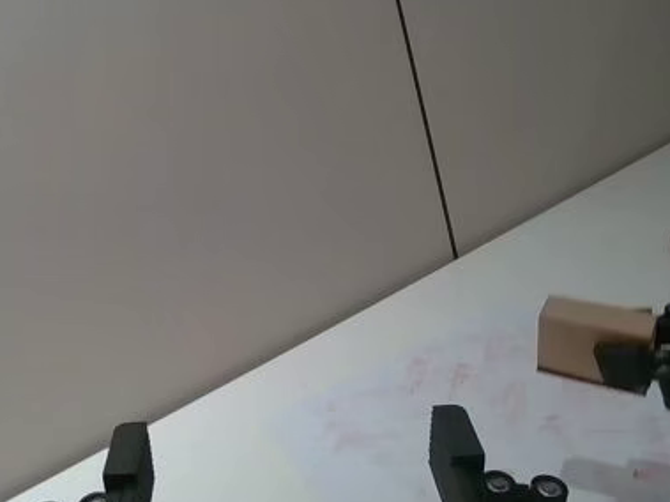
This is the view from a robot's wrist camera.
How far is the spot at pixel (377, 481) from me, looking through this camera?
roughly 15.6 inches
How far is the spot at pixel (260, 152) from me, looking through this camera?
roughly 20.3 inches
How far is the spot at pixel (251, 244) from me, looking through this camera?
roughly 20.8 inches
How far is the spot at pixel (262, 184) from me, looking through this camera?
roughly 20.6 inches
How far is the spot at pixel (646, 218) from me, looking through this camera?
roughly 24.6 inches
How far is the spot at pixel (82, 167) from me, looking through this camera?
roughly 17.5 inches
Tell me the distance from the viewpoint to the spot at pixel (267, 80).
roughly 19.9 inches
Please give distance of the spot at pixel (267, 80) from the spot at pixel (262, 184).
roughly 3.1 inches
